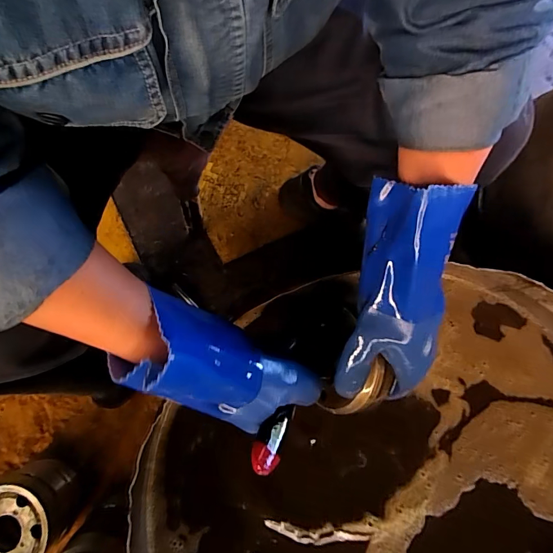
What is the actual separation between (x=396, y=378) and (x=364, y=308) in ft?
0.266

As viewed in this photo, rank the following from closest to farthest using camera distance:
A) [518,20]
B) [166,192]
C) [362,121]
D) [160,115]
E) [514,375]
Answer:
1. [160,115]
2. [518,20]
3. [362,121]
4. [514,375]
5. [166,192]

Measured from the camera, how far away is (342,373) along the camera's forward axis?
37.9 centimetres

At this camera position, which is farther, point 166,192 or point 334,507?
point 166,192

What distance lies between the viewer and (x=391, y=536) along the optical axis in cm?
44.8

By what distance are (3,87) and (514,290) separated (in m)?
0.516

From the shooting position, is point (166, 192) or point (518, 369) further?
point (166, 192)

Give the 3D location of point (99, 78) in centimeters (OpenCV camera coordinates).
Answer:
(-9.5, -10.6, 18.2)

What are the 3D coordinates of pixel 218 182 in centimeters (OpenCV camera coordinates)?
(-12.5, -20.0, 76.6)

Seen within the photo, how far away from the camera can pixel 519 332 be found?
0.503m

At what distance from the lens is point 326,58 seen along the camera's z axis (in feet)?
1.268

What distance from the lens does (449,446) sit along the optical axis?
47.4cm

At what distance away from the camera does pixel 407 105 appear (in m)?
0.325

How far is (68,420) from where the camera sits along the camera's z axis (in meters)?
0.646

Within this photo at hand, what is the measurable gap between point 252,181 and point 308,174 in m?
0.132

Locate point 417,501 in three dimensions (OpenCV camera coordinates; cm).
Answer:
(14.5, 23.8, 45.7)

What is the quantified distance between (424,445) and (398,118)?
356mm

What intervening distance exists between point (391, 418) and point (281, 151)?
0.553m

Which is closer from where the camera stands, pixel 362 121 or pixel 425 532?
pixel 362 121

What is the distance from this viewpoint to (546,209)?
53.0cm

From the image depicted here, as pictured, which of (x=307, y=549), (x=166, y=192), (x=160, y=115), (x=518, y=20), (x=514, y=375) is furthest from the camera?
(x=166, y=192)

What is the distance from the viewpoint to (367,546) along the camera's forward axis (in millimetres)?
448

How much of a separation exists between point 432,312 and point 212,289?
1.470 feet
